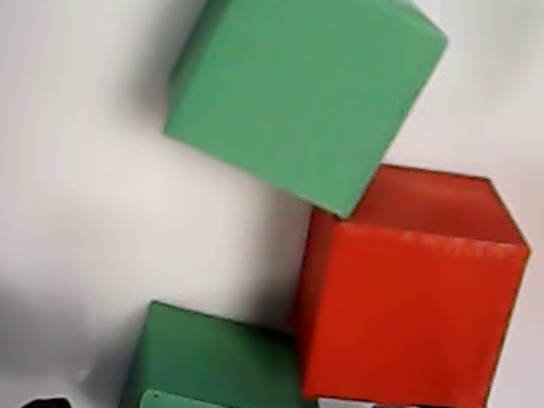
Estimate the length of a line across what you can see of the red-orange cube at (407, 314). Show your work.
Real size ≈ 2.9 cm
Endpoints: (396, 403), (427, 171)
Apparent size = √((427 - 396)² + (403 - 171)²) = 234 px
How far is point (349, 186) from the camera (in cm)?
8.7
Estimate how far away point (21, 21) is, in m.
0.093
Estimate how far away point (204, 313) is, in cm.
11.0
